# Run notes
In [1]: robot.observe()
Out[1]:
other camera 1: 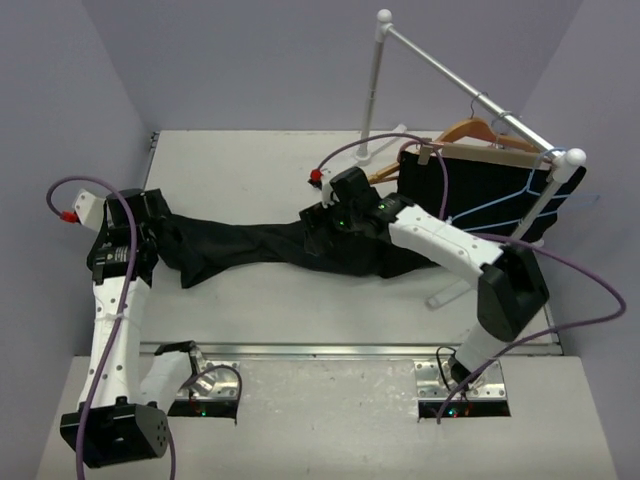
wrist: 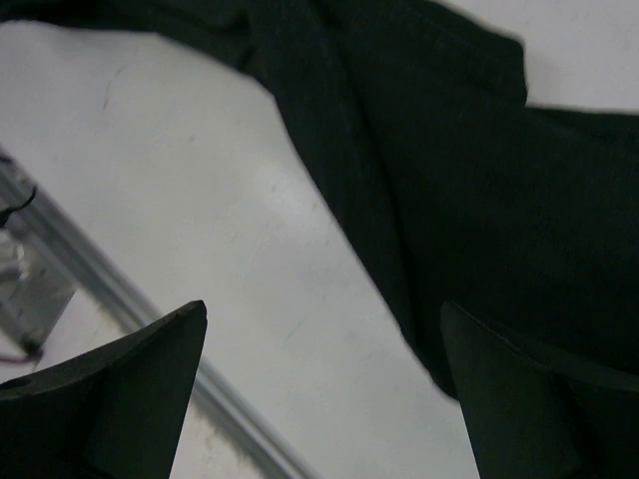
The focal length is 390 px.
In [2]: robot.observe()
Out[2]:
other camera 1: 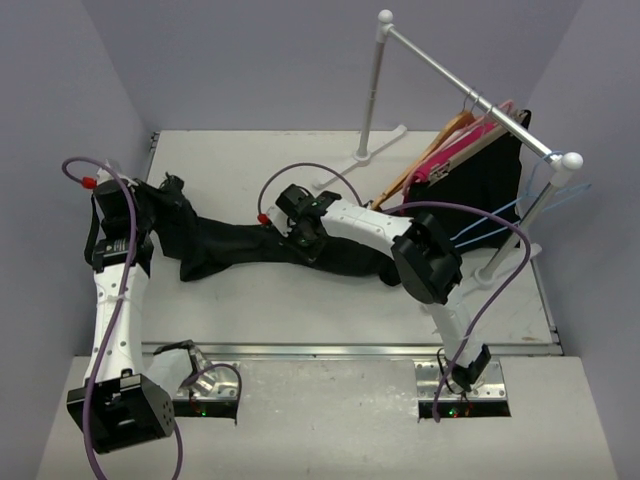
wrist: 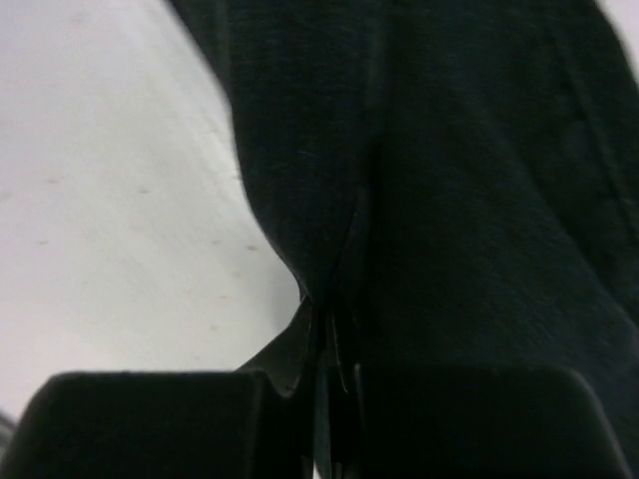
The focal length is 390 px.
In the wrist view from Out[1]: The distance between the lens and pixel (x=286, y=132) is two hundred ninety-two millimetres.
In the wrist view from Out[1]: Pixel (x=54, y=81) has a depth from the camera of three hundred seventy-four millimetres.
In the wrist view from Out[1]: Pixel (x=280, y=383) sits three hundred thirty-four millimetres from the camera.
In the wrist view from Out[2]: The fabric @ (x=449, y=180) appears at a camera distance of one hundred forty-five millimetres.
